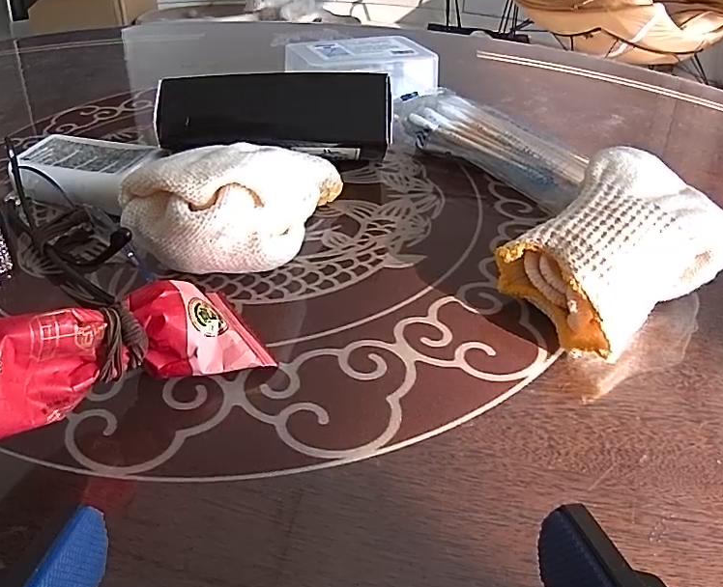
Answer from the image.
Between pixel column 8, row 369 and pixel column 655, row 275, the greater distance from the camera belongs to pixel column 655, row 275.
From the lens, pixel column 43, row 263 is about 23.4 cm away.
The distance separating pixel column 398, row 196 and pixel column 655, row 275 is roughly 12.9 cm.
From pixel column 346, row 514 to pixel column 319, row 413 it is 3.6 cm.
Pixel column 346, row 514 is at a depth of 15.2 cm.
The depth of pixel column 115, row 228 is 25.3 cm.
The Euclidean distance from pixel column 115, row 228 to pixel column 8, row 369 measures 13.3 cm.
